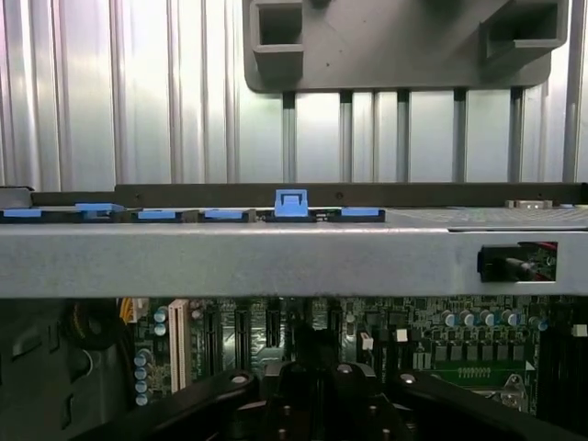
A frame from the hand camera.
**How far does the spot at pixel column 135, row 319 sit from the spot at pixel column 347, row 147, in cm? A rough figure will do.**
18 centimeters.

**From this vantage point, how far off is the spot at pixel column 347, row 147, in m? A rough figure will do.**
0.25 meters.

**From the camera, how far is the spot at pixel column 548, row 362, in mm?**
241 millimeters.

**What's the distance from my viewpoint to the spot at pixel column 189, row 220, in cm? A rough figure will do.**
11 centimeters.

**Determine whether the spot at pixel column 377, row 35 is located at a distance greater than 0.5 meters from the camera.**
No.

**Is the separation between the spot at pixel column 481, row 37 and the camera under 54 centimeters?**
Yes.

